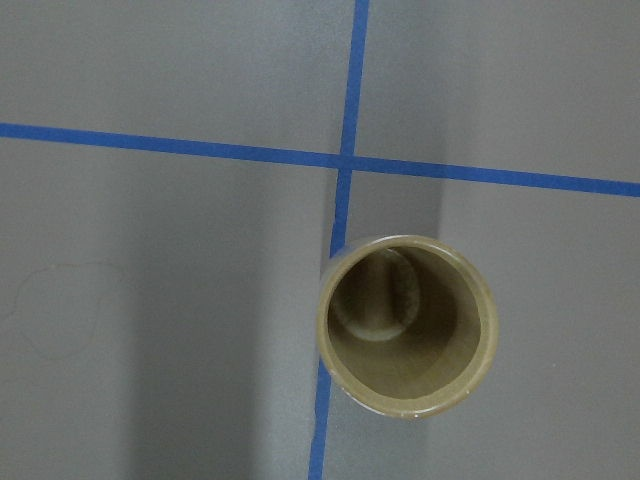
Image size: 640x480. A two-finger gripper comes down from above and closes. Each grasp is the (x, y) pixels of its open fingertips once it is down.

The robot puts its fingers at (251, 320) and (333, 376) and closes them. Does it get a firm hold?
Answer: No

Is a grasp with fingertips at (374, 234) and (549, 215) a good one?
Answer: No

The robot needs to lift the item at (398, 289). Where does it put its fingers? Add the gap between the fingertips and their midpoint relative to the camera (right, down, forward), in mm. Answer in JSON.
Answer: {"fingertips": [[310, 289], [433, 267]], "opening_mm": 90, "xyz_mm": [36, 29, 332]}

